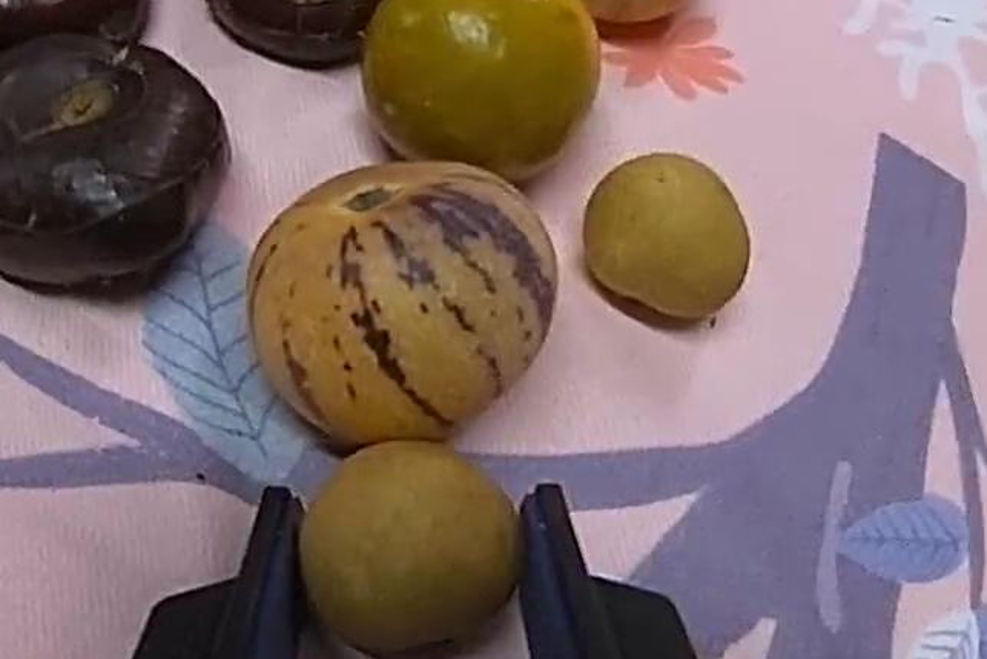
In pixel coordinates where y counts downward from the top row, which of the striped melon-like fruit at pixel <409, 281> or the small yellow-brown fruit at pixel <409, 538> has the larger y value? The small yellow-brown fruit.
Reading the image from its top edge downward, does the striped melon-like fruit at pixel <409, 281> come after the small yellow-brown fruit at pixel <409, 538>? No.
